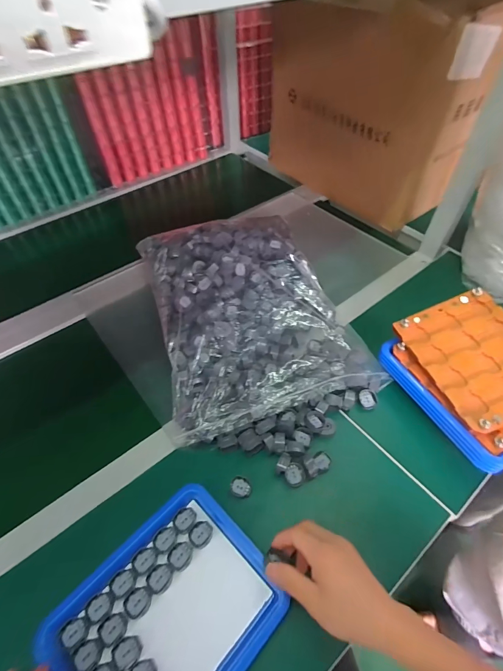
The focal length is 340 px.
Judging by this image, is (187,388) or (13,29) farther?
(187,388)

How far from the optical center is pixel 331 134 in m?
0.819

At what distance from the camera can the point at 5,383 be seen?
0.741 metres

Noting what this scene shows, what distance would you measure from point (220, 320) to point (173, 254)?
170 millimetres

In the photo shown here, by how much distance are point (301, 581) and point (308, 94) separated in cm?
92.8

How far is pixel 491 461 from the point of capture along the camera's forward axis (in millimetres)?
420

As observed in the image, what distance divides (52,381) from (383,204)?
901mm

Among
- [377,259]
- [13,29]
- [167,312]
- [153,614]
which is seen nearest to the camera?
[13,29]

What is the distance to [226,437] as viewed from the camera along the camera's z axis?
1.569ft

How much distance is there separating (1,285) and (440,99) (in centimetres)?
106.9

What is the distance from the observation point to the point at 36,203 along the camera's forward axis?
876mm

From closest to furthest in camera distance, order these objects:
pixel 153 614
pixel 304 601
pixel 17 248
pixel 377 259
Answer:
1. pixel 304 601
2. pixel 153 614
3. pixel 377 259
4. pixel 17 248

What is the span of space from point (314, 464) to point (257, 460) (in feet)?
0.281

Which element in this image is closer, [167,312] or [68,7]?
[68,7]

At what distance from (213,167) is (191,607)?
3.914ft

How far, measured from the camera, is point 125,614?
1.214 ft

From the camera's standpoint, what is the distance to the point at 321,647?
1.167 ft

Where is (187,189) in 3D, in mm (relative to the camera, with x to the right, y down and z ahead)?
(-201, -463, 1081)

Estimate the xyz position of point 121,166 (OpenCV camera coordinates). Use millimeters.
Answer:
(-357, -464, 940)

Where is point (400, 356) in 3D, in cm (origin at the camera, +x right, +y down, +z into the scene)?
(22.7, 3.2, 51.9)

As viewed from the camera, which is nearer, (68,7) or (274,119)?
(68,7)

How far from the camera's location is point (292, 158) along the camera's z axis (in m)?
0.983

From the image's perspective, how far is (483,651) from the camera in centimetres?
83.1
